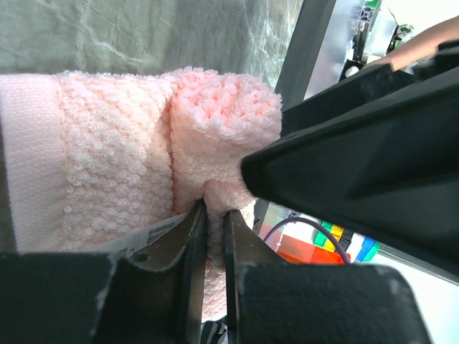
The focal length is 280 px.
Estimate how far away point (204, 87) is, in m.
0.106
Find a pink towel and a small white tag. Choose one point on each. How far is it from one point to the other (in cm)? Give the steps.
Pink towel: at (112, 154), depth ≈ 8.6 cm
Small white tag: at (128, 244), depth ≈ 10.5 cm
Offset across the image ≈ 3.2 cm
Depth offset = 10.5 - 8.6 = 1.9 cm
Distance = √(offset across the image² + depth offset²) = √(3.2² + 1.9²) = 3.7 cm
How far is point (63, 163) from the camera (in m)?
0.076
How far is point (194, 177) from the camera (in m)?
0.117
